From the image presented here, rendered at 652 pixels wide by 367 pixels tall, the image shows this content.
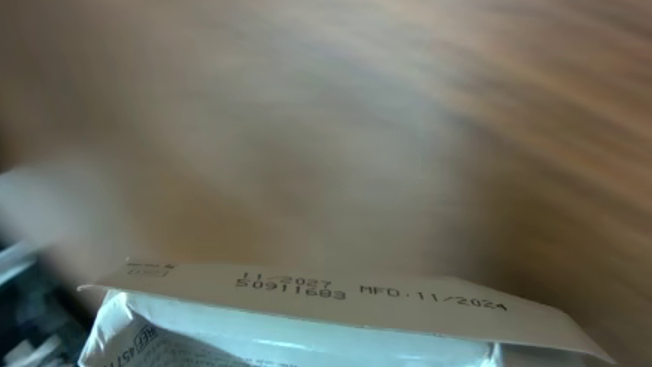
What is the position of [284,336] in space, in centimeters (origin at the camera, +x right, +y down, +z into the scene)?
(-0.6, 2.2, 6.9)

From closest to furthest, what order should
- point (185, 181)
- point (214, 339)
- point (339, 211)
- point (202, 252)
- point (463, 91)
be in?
point (214, 339) < point (463, 91) < point (339, 211) < point (185, 181) < point (202, 252)

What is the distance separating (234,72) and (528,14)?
0.081 metres

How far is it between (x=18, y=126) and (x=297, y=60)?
0.269m

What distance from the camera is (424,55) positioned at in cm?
9.5

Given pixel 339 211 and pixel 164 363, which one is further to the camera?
pixel 339 211

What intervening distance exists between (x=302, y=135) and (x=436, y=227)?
0.141 feet

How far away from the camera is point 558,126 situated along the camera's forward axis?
3.31 inches

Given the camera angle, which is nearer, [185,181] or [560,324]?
[560,324]

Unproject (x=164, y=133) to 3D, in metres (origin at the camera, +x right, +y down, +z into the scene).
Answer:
(-0.060, -0.018, 0.181)

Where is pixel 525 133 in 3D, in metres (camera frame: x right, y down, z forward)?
(0.036, -0.009, 0.089)

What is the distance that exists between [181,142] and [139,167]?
4.8cm

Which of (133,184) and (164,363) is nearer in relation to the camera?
(164,363)

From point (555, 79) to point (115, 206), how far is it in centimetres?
23.6

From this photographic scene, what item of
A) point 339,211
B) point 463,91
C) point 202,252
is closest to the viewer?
point 463,91

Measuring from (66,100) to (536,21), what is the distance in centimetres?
21.9

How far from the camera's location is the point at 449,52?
0.092 meters

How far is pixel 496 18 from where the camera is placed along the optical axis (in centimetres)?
8.3

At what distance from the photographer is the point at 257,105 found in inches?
5.36

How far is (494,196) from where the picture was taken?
99mm

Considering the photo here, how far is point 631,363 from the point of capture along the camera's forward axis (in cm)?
9.5

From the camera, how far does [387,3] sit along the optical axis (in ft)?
0.313

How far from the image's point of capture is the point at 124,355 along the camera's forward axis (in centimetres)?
6.9
